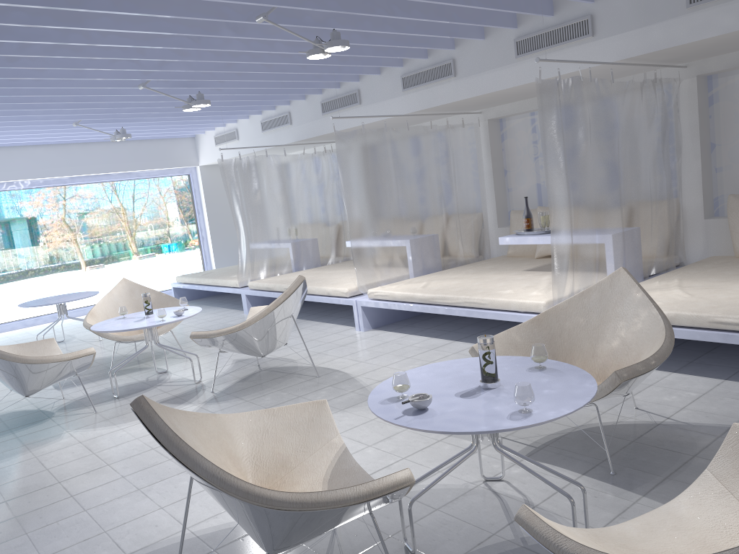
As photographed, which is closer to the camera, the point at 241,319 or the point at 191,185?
the point at 241,319

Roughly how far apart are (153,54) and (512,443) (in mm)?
3779

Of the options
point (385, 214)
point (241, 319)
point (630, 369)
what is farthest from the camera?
point (241, 319)

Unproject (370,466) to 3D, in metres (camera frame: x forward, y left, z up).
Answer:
(3.05, -0.01, -0.90)

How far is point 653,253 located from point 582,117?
4.73 ft

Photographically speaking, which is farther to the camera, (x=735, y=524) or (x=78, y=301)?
(x=78, y=301)

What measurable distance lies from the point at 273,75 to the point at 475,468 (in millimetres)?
4597

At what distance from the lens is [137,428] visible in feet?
13.2

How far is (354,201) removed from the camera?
590cm

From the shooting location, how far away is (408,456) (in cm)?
310

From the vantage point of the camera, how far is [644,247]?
4899mm

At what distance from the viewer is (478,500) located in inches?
102

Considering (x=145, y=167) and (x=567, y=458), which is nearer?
(x=567, y=458)

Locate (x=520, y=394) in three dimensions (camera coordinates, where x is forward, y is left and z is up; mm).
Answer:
(2032, -480, -372)

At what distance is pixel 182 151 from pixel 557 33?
22.0ft

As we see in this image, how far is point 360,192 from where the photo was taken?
19.5ft

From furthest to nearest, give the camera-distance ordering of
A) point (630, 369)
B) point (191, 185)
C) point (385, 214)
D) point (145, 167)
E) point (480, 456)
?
1. point (191, 185)
2. point (145, 167)
3. point (385, 214)
4. point (480, 456)
5. point (630, 369)

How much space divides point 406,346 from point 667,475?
2.77m

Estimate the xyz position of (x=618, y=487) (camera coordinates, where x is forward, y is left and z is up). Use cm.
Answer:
(257, -100, -85)

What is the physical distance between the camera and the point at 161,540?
2.60 metres

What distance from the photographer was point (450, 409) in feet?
7.11

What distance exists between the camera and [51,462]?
11.9 feet

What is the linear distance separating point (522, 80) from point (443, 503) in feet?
12.7
